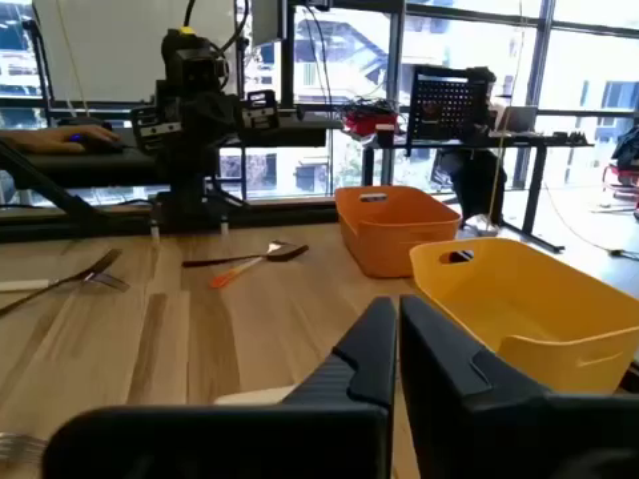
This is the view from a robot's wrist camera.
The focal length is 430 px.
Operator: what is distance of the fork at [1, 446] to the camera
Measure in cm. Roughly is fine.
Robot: 29
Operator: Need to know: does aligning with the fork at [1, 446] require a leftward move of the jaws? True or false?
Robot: True.
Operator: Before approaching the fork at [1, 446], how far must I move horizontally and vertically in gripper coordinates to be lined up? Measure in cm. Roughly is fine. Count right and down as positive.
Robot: -25, 18
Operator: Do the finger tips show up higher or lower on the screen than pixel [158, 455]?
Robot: Higher.
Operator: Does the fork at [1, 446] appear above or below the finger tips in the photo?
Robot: Below.
